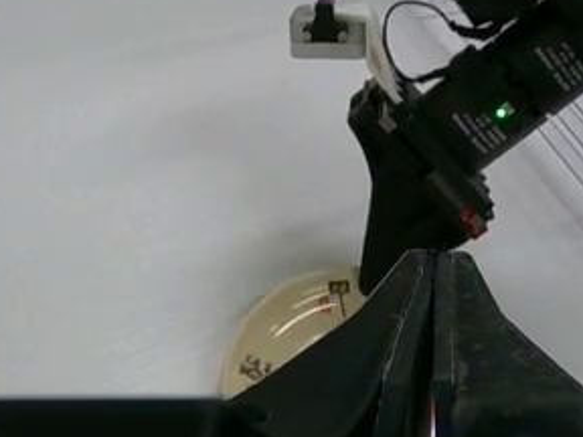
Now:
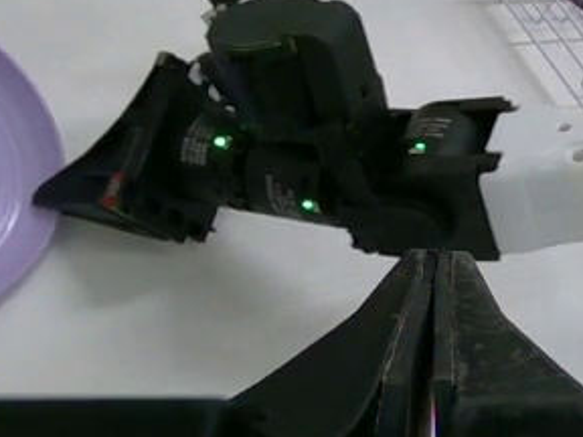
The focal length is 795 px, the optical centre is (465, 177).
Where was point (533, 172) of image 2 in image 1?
moved
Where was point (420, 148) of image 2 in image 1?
moved
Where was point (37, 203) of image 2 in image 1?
moved
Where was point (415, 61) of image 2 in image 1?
hidden
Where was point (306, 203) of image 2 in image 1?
moved
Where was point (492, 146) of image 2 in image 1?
moved
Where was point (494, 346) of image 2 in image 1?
on the gripper
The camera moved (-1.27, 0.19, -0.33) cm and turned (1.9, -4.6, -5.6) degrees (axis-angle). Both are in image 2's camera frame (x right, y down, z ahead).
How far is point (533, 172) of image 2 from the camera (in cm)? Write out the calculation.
Match in image 1: it moved, so can't triangulate
Depth ≈ 36.4 cm
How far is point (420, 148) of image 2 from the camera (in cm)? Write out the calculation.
Match in image 1: it moved, so can't triangulate
Depth ≈ 39.7 cm
